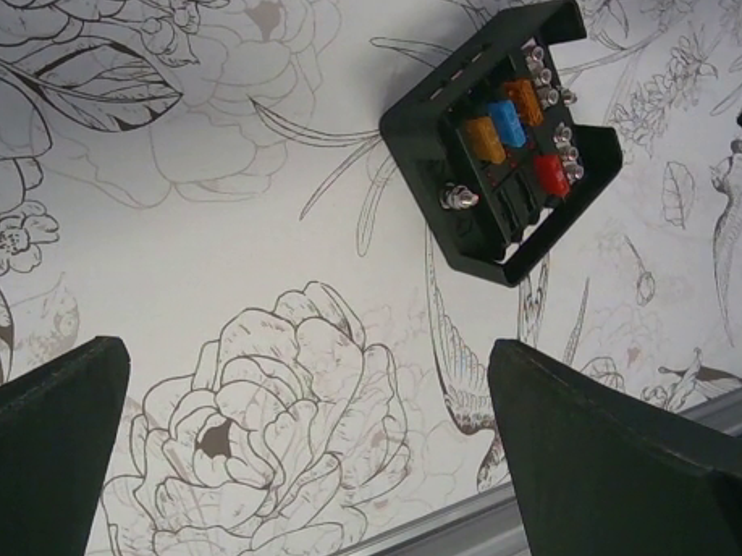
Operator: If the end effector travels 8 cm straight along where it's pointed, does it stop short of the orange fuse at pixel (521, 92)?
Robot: yes
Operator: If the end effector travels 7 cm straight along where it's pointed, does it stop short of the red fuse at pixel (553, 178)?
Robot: yes
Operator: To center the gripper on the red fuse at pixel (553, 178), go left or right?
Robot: right
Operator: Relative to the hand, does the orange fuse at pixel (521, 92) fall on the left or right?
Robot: right
